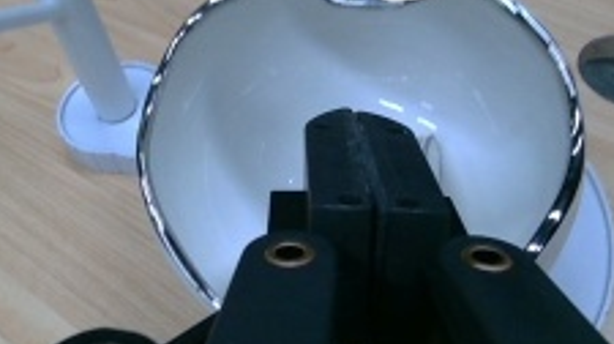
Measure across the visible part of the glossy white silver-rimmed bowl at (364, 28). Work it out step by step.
Actual size ~ 12.7 cm
Opposite edges: (141, 144), (574, 87)
Apparent size = sqrt((574 - 141)**2 + (144 - 87)**2) = 437 px
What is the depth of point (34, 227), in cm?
26.8
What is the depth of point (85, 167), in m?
0.285
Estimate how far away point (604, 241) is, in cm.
22.9
